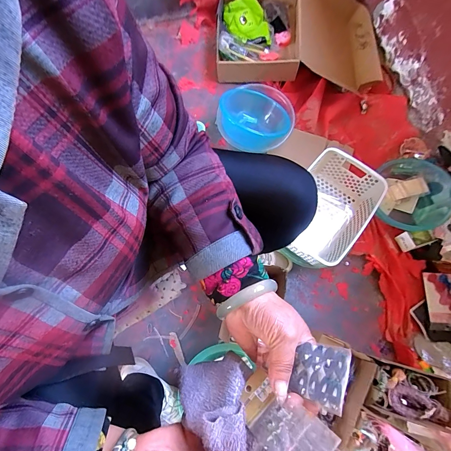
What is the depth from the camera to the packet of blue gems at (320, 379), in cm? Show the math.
Edge pixels: (335, 345), (321, 412)
Actual size across the view ≈ 6.4 cm
Size in pixels = √((335 − 321)² + (412 − 345)²) = 68 px
Focal length ≈ 270 px
Depth = focal length × actual size ÷ size in pixels = 270 × 6.4 ÷ 68 = 25.4 cm
